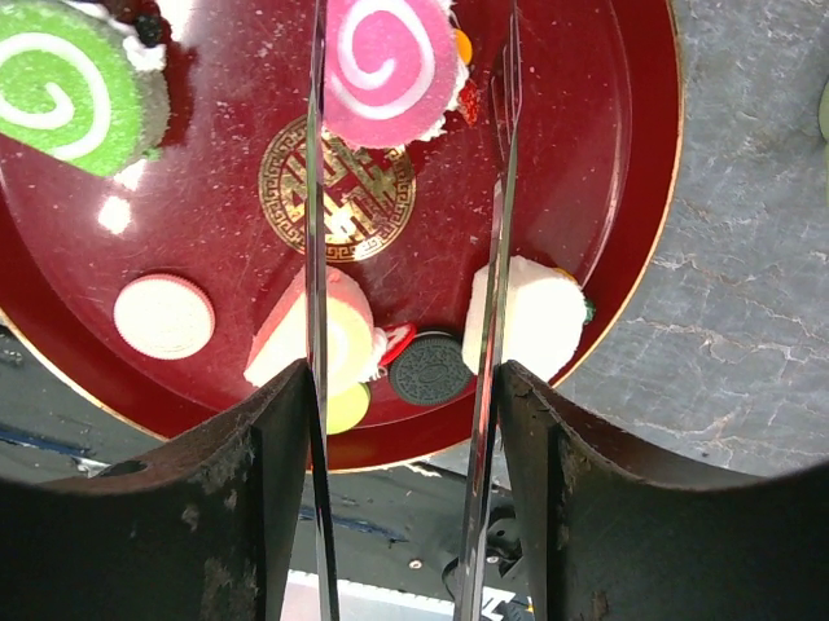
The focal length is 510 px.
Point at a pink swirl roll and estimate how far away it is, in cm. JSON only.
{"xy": [393, 65], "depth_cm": 17.9}
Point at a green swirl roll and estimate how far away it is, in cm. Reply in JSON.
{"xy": [84, 100], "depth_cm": 17.0}
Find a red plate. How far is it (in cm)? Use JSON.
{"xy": [183, 214], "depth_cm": 22.6}
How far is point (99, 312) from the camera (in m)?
0.240
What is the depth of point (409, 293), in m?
0.260
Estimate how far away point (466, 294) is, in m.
0.266
